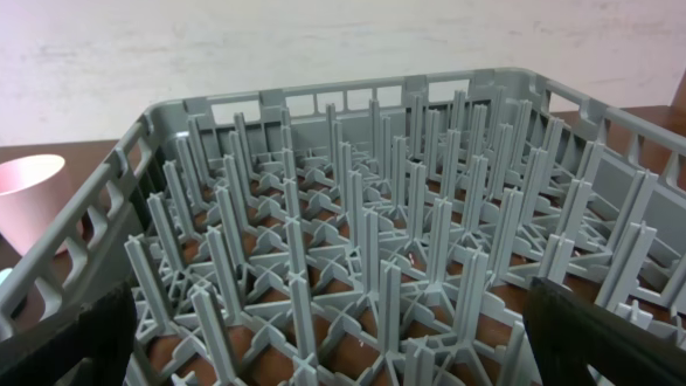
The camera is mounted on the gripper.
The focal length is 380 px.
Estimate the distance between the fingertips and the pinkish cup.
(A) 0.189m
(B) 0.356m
B
